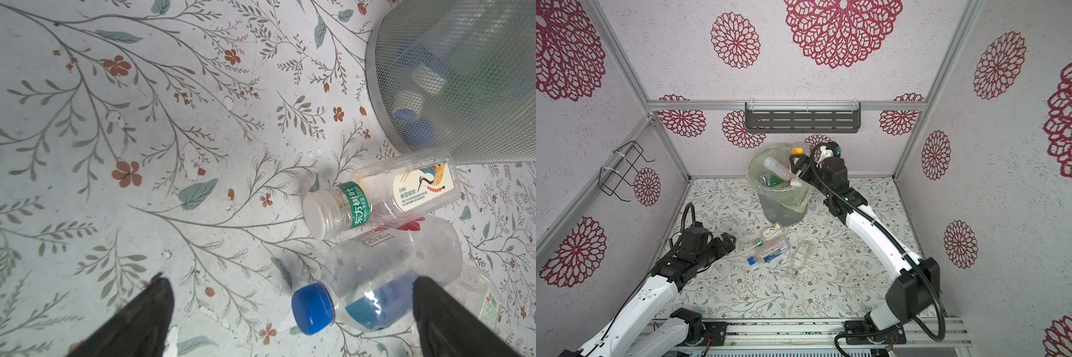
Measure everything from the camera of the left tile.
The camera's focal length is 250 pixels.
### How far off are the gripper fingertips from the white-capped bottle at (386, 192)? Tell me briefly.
The distance from the fingertips to the white-capped bottle at (386, 192) is 0.159 meters.

